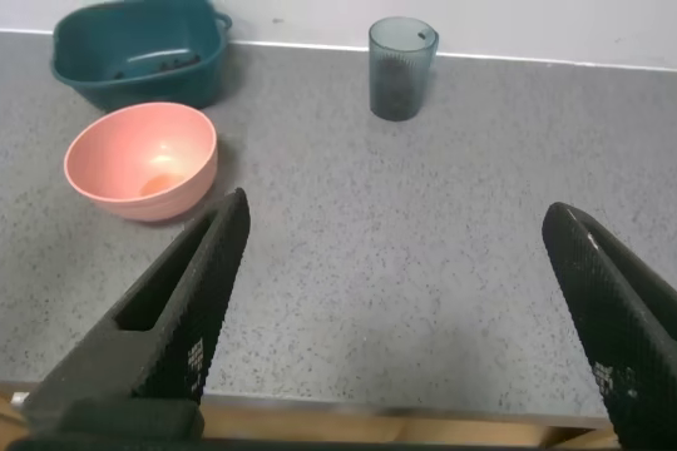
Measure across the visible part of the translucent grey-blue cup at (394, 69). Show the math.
Actual span ≈ 7.3 cm
Edges: (370, 69), (428, 69)
Span in the image = 428 - 370 = 58 px
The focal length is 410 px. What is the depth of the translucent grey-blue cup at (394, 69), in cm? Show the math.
Distance from the camera = focal length * actual span / span in the image = 410 * 7.3 / 58 = 51.6 cm
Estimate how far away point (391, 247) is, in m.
0.437
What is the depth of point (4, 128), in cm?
53.4
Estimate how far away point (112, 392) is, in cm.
6.5
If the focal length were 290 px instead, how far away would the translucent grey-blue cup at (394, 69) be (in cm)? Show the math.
Distance from the camera = focal length * actual span / span in the image = 290 * 7.3 / 58 = 36.5 cm
